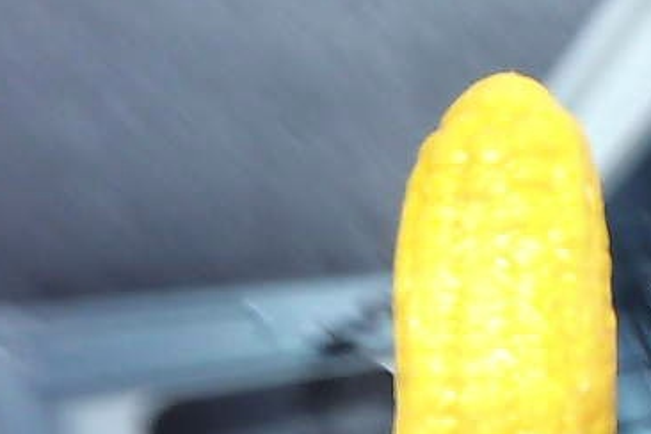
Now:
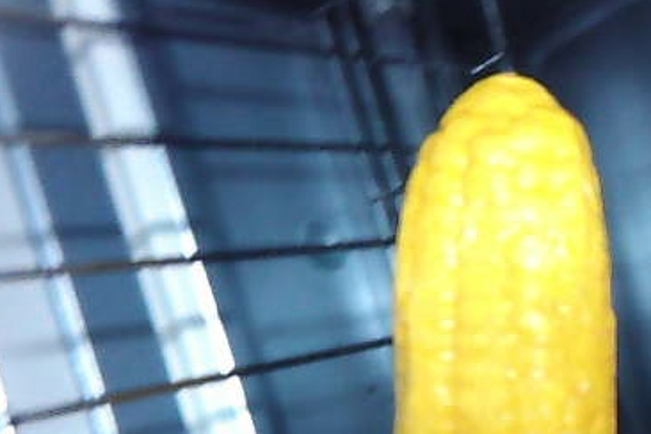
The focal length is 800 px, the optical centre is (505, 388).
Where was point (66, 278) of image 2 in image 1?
out of view
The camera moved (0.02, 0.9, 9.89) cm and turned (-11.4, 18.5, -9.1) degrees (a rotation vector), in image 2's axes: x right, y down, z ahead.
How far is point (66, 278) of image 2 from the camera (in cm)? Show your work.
Same point in image 1: out of view, so can't triangulate
Depth by eye ≈ 20.6 cm
